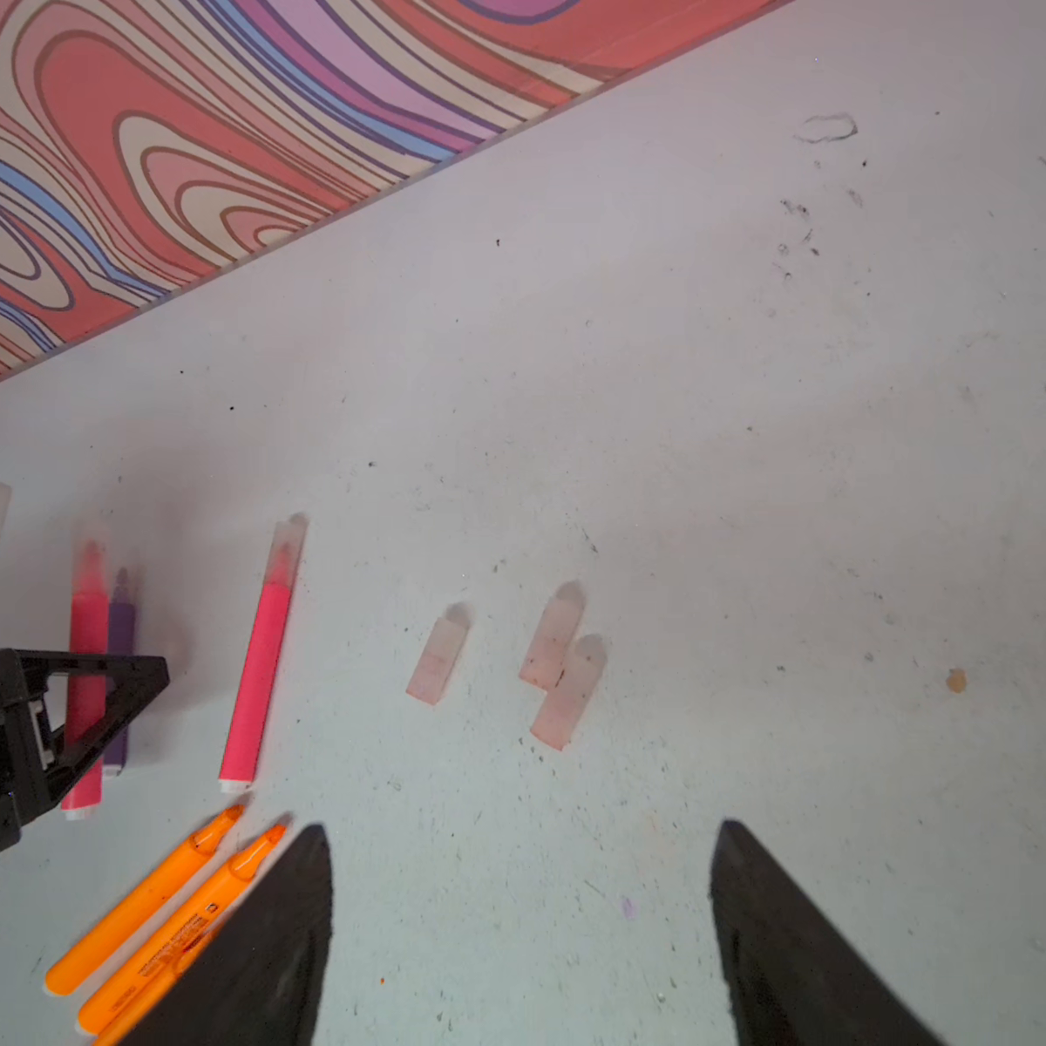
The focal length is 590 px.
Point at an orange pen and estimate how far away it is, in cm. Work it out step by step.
Position in the image: (199, 847)
Endpoints: (49, 992), (241, 806)
Size in the image = sqrt((241 - 49)**2 + (992 - 806)**2) = 267 px
Physical size ~ 12.1 cm
Depth = focal length * physical size / size in the image = 590 * 12.1 / 267 = 26.7 cm
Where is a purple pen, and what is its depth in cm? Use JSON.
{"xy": [123, 615], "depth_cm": 36.4}
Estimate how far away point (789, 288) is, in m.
0.287
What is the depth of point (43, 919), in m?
0.310
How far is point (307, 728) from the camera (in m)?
0.294
